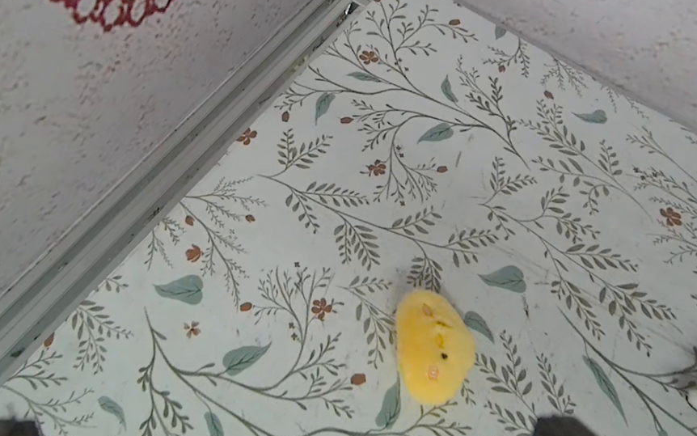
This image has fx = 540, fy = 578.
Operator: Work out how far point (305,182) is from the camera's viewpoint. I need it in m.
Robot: Approximately 0.414 m
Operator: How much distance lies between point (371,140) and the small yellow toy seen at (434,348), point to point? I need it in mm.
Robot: Approximately 163 mm
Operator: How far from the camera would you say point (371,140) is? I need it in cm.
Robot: Approximately 43.7 cm
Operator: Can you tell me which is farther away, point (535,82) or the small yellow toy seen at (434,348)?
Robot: Point (535,82)
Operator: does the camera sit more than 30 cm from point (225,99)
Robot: Yes
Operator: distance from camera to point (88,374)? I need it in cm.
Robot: Approximately 33.9 cm
